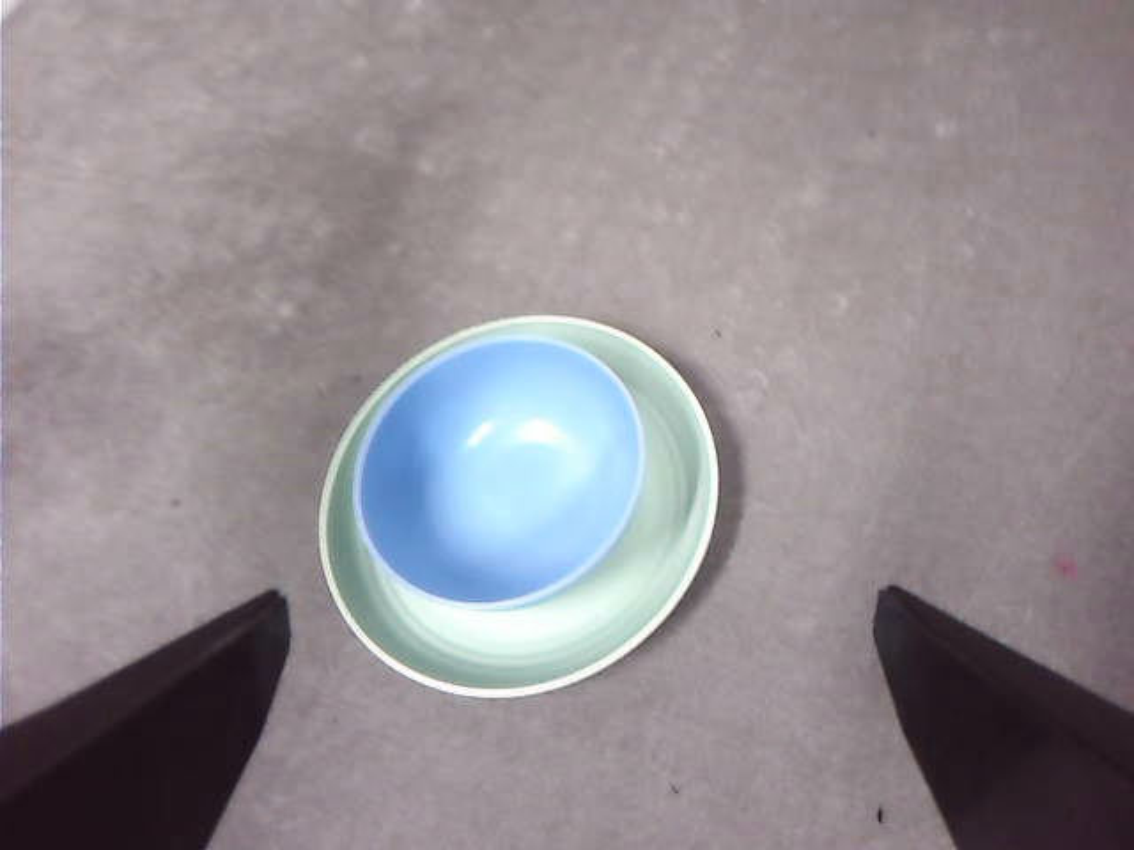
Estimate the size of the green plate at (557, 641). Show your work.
True size ≈ 19.7 cm
Edge pixels: (321, 507), (714, 507)
Size in pixels = 714 − 321 = 393 px
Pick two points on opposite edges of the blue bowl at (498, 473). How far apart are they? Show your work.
True size ≈ 12.7 cm
Edge pixels: (499, 339), (499, 606)
Size in pixels = 606 − 339 = 267 px
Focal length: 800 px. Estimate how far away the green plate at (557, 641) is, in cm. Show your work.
Depth = focal length × true size ÷ size in pixels = 800 × 19.7 ÷ 393 = 40.1 cm
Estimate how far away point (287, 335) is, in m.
0.496
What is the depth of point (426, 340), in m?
0.475
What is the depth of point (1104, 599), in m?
0.341
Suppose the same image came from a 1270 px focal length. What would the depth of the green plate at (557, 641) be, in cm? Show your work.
Depth = focal length × true size ÷ size in pixels = 1270 × 19.7 ÷ 393 = 63.7 cm
